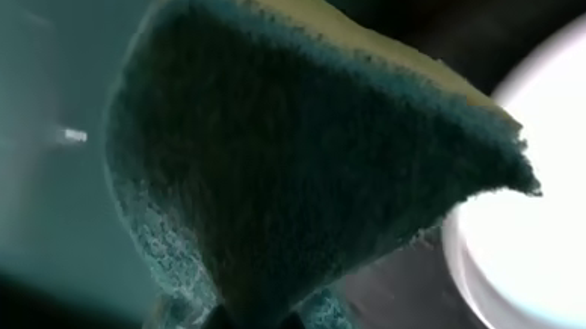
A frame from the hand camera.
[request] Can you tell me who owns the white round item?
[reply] No, I can't tell from the photo.
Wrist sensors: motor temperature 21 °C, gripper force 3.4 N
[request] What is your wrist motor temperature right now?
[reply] My wrist motor temperature reads 21 °C.
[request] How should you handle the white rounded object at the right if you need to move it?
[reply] I should grip it gently and keep it level, in case it is breakable or holds something.
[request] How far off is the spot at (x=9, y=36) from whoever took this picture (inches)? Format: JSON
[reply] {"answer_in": 7.9}
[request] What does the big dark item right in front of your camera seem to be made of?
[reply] It seems to be made of a soft, fuzzy, fabric-like or spongy material.
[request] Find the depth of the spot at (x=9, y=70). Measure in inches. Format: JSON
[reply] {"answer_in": 8.2}
